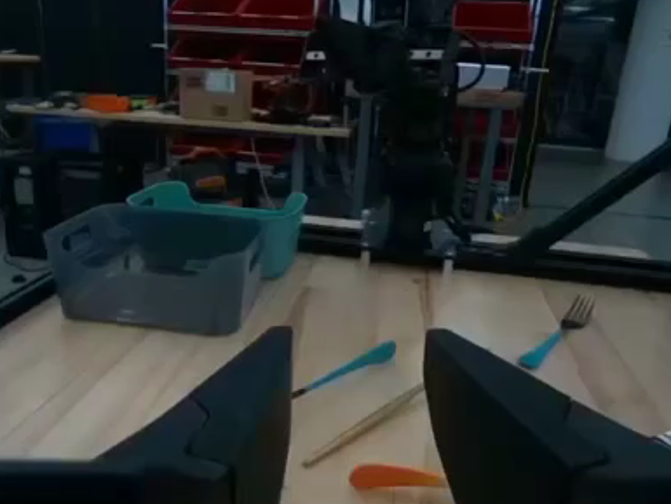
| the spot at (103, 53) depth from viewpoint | 394.8 centimetres |
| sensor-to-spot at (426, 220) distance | 74.3 centimetres |
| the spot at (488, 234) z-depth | 91.2 centimetres |
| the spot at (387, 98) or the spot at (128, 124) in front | The spot at (387, 98) |
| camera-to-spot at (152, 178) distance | 313.3 centimetres |
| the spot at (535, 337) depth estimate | 56.7 centimetres |
